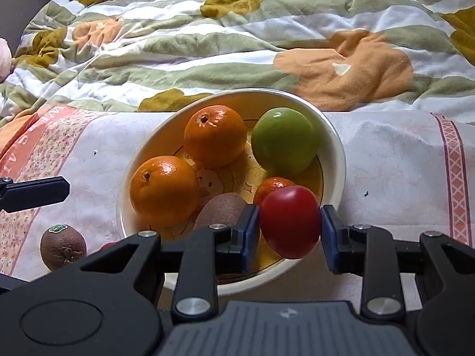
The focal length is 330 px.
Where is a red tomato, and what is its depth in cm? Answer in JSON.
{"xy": [290, 221], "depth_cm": 13.0}
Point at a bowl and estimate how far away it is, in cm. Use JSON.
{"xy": [337, 150], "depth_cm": 24.8}
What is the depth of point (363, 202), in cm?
25.4
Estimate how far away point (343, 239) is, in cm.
10.3
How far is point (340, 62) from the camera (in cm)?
65.2
